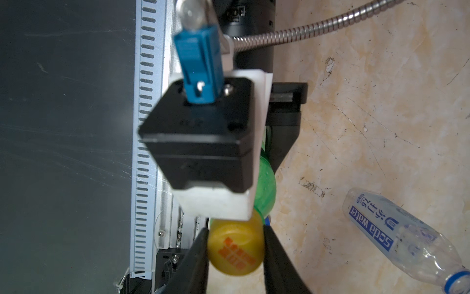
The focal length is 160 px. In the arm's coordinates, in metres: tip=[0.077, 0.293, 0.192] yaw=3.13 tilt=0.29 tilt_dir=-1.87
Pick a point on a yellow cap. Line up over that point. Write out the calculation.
Yellow cap: at (235, 241)
Where the gripper would land: (237, 238)
Gap right in the picture ≈ -0.002 m
Gap up in the picture ≈ 0.011 m
Picture right, in the arm's axes = (cos(yaw), sin(yaw)) = (cos(3.13), sin(3.13)) = (-1.000, 0.012)
Picture up, in the arm's axes = (-sin(yaw), cos(yaw)) = (-0.012, -1.000)
Move = gap right × picture right + gap up × picture up = -0.002 × (-1.000, 0.012) + 0.011 × (-0.012, -1.000) = (0.002, -0.011) m
New position = tip + move = (0.077, 0.293) + (0.002, -0.011) = (0.079, 0.282) m
Distance to move = √(0.002² + (-0.011)²) = 0.011 m
Lined up already (within 0.02 m)? 0.011 < 0.02, so yes
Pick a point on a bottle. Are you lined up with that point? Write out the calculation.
Bottle: at (417, 248)
Where the gripper would land: (237, 238)
Gap right in the picture ≈ 0.216 m
Gap up in the picture ≈ -0.078 m
Picture right, in the arm's axes = (cos(yaw), sin(yaw)) = (cos(3.13), sin(3.13)) = (-1.000, 0.012)
Picture up, in the arm's axes = (-sin(yaw), cos(yaw)) = (-0.012, -1.000)
Move = gap right × picture right + gap up × picture up = 0.216 × (-1.000, 0.012) + (-0.078) × (-0.012, -1.000) = (-0.215, 0.081) m
New position = tip + move = (0.077, 0.293) + (-0.215, 0.081) = (-0.138, 0.374) m
Distance to move = √((-0.215)² + 0.081²) = 0.230 m
Lined up (within 0.02 m)? 0.230 ≥ 0.02, so no
